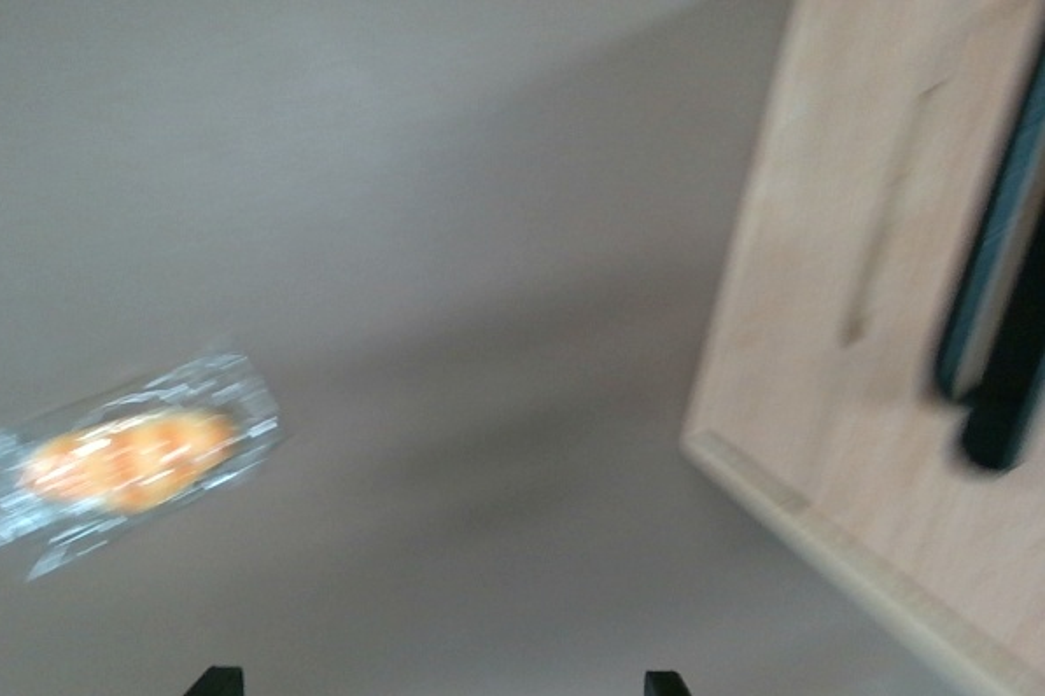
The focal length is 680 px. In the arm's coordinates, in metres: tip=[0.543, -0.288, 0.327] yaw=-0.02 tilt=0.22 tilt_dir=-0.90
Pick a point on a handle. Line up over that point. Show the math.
Handle: pixel (996, 306)
Going straight down, the gripper lands at: (401, 352)
Error right in the image ~ 0.198 m
Error up in the image ~ 0.065 m
Image right, in the arm's axes = (cos(yaw), sin(yaw)) = (cos(-0.02), sin(-0.02)) = (1.000, -0.020)
Image up, in the arm's axes = (-sin(yaw), cos(yaw)) = (0.020, 1.000)
Move = error right * image right + error up * image up = 0.198 * (1.000, -0.020) + 0.065 * (0.020, 1.000) = (0.199, 0.061) m
Goal = tip + move = (0.543, -0.288) + (0.199, 0.061) = (0.742, -0.227) m
Length of the move = sqrt(0.199**2 + 0.061**2) = 0.208 m
Lined up to begin with (within 0.02 m)? 0.208 >= 0.02, so no
